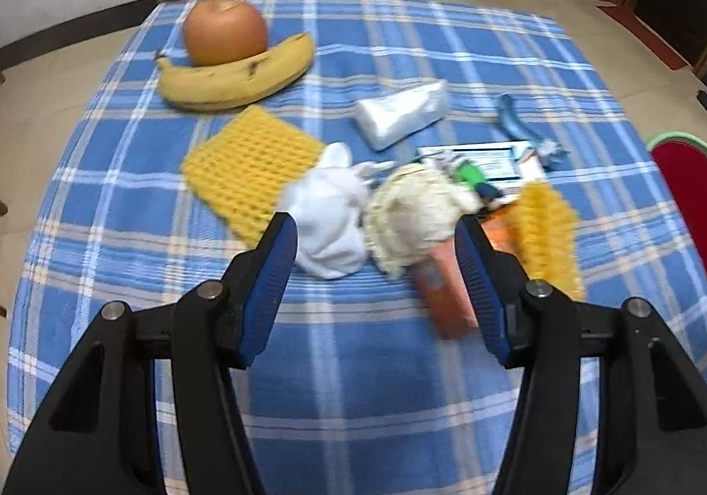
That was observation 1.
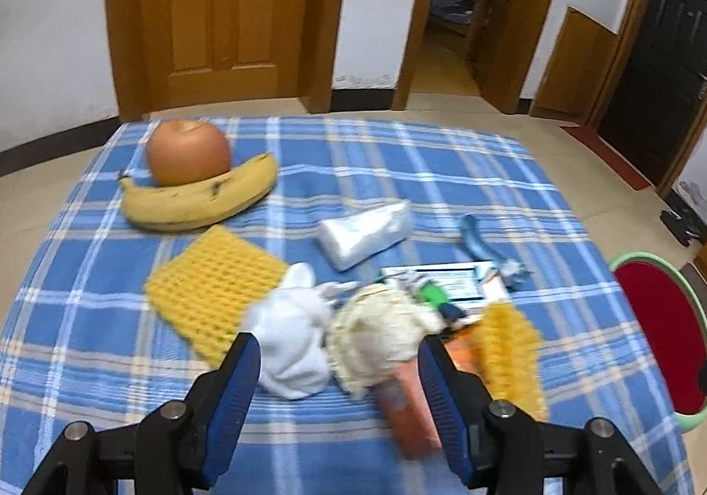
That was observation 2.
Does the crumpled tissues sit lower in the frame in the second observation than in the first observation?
yes
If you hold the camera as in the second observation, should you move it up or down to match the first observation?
down
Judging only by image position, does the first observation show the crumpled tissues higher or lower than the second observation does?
higher
